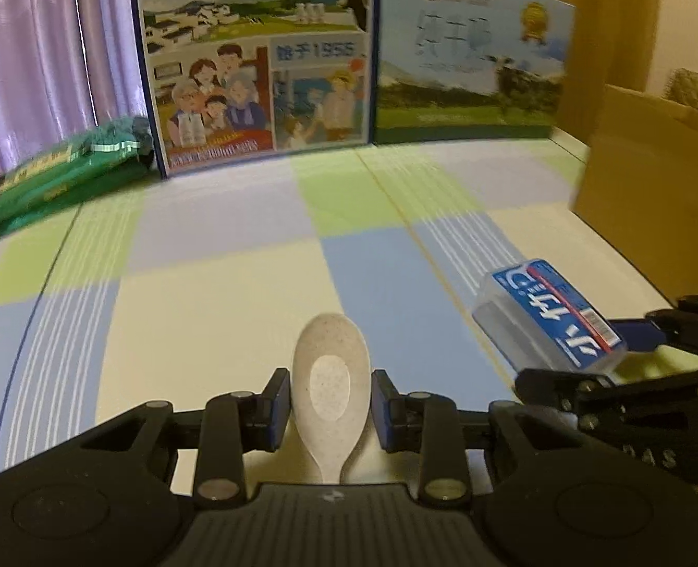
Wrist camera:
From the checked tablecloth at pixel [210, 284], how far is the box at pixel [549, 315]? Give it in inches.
7.9

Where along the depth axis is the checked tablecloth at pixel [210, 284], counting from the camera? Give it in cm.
23.9

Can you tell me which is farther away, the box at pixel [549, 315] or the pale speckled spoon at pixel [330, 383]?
box

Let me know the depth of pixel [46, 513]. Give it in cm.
4.1

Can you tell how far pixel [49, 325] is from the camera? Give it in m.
0.202

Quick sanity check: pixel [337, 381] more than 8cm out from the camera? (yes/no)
yes

